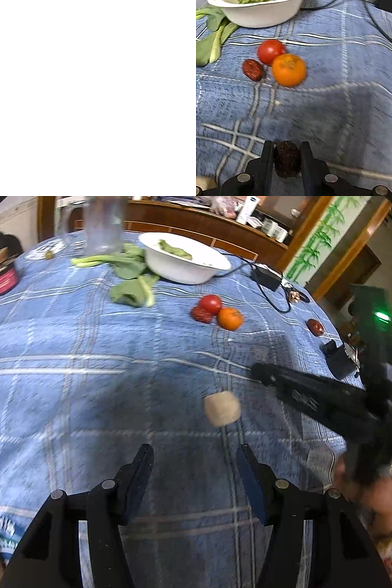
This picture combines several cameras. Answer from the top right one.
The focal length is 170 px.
If I'm looking through this camera, how far away is the dark wrinkled fruit located at [286, 162]?
Answer:
0.108 m.
the red date located at [252, 70] how wide
Answer:
0.019 m.
The blue plaid cloth located at [354, 110] — depth?
Answer:
0.126 m.
